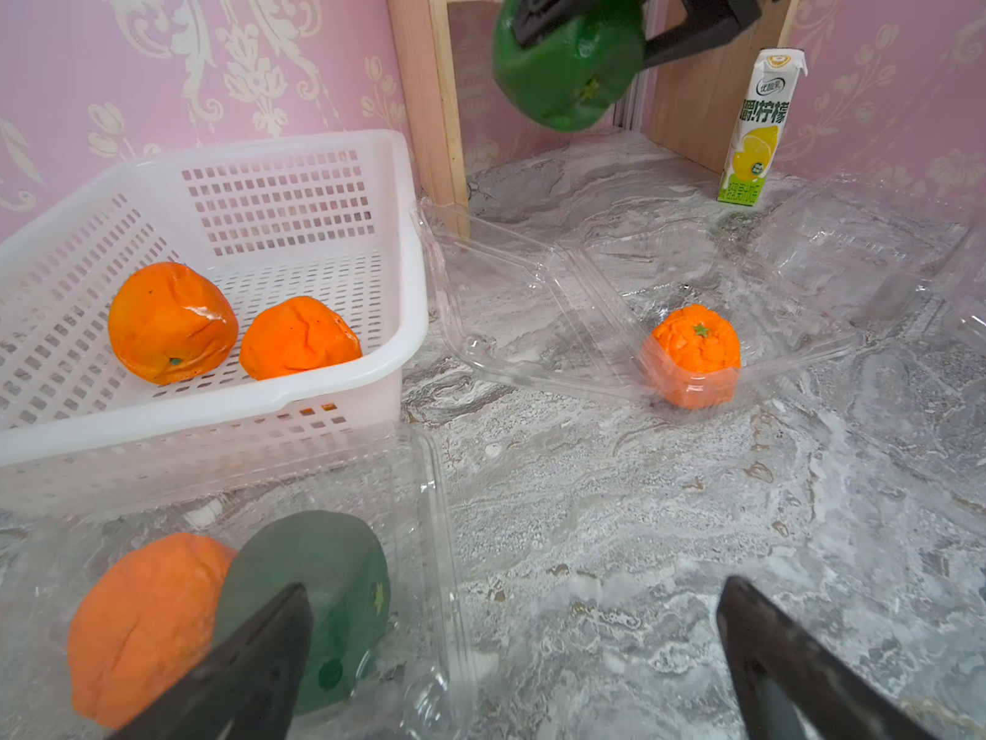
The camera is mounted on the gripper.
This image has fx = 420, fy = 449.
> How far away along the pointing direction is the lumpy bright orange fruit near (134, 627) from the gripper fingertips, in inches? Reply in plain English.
Ignoring sideways offset, the lumpy bright orange fruit near (134, 627) is ahead of the fingertips along the tool axis by 1.4 in.
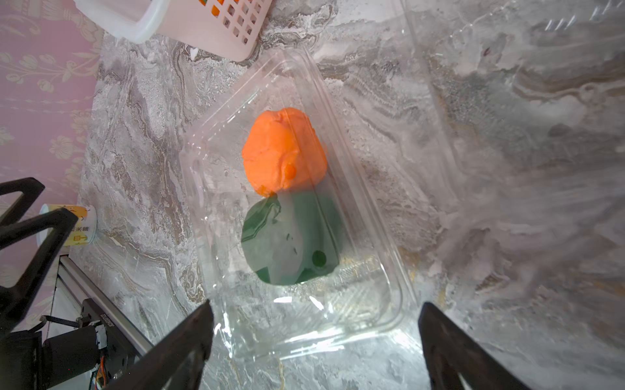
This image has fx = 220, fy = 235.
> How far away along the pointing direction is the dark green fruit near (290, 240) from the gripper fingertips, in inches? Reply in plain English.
Ignoring sideways offset, the dark green fruit near (290, 240) is ahead of the fingertips along the tool axis by 1.9 in.
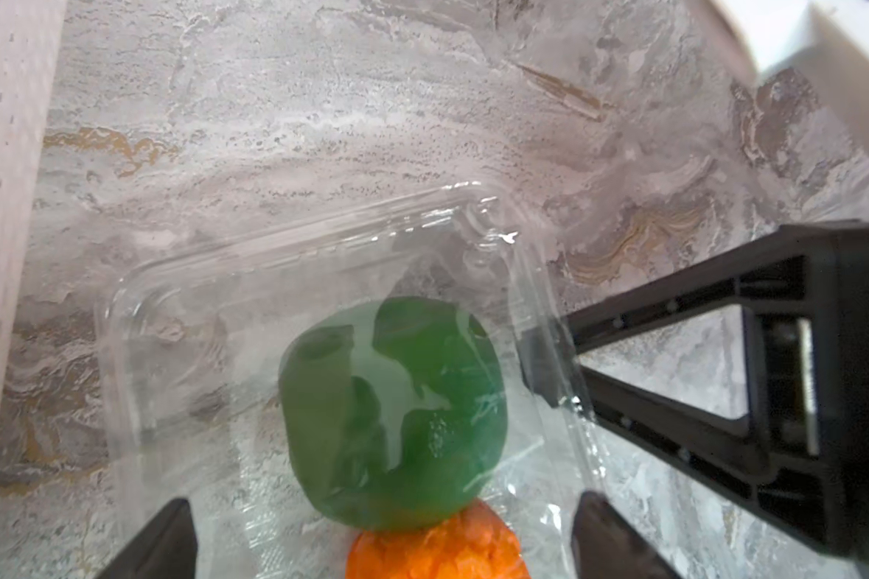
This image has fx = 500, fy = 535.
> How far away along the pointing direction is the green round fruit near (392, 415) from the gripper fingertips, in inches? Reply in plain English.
Ignoring sideways offset, the green round fruit near (392, 415) is ahead of the fingertips along the tool axis by 1.6 in.
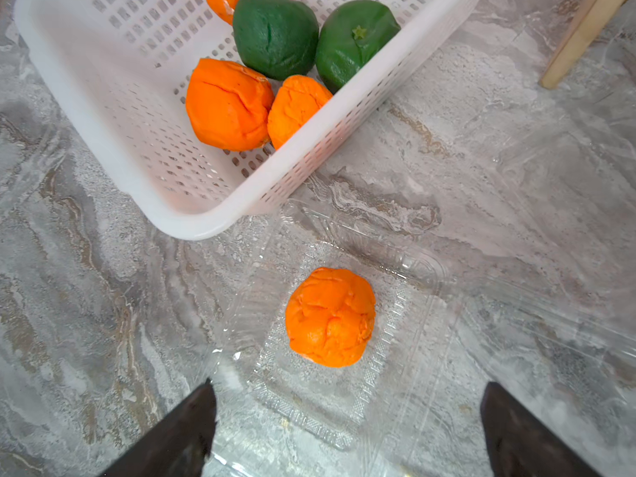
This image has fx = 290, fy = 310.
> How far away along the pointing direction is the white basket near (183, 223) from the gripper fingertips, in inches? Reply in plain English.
Ignoring sideways offset, the white basket near (183, 223) is ahead of the fingertips along the tool axis by 3.4 in.
